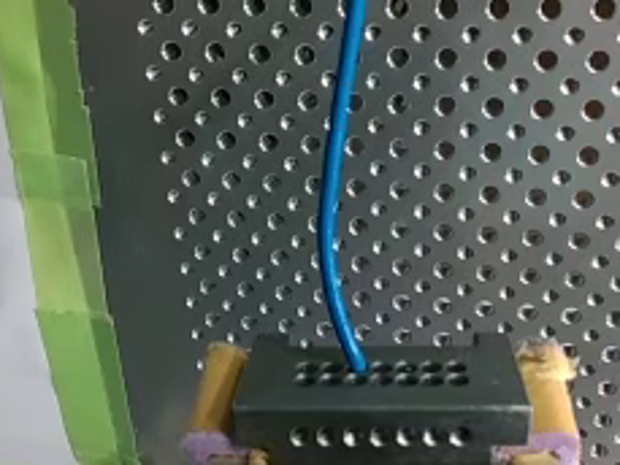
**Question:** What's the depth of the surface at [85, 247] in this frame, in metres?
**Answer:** 0.424 m

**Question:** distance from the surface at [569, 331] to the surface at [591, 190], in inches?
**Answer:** 2.9 in

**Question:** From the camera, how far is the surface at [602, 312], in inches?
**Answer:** 14.4 in

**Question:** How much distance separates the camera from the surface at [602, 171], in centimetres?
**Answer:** 33.6 cm

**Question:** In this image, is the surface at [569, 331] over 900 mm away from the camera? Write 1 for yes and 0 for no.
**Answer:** 0

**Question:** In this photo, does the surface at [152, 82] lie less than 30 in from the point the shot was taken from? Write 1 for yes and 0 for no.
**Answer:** 1

